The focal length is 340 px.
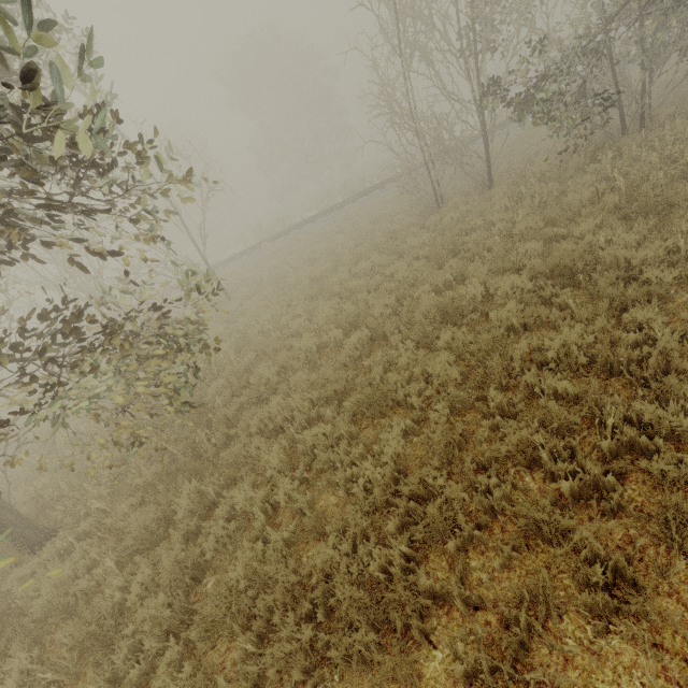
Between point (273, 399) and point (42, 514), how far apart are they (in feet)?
18.7

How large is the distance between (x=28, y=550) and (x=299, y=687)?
6292 mm

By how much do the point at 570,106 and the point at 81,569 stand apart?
14686 mm

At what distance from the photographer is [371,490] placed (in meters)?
4.68

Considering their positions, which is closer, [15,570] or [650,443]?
[650,443]

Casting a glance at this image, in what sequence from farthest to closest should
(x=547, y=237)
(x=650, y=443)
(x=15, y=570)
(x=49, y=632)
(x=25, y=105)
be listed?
(x=547, y=237), (x=15, y=570), (x=49, y=632), (x=650, y=443), (x=25, y=105)

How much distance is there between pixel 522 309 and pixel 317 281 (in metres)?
8.68

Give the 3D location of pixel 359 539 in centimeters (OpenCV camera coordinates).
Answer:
(18, 222, 392)

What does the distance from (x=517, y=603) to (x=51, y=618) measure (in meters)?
6.46

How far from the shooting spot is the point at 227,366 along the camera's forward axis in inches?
339

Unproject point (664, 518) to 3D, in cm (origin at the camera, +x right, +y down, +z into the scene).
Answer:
(270, 147, 289)

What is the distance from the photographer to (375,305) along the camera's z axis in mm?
7980

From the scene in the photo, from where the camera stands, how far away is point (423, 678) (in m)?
2.92

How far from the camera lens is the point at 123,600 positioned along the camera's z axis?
4711mm

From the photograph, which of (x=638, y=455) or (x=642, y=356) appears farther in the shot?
(x=642, y=356)

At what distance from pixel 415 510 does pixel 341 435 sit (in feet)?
5.89

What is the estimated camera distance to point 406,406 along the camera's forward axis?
18.3 ft

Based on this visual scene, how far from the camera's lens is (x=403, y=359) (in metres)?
6.33

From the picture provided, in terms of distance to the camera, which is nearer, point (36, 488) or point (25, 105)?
point (25, 105)

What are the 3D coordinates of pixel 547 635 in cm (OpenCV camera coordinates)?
(153, 219, 258)

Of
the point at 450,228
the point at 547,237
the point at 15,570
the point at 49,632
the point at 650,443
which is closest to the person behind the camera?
the point at 650,443

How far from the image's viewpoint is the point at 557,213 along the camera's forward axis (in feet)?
27.0

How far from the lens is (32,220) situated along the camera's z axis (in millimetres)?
3693
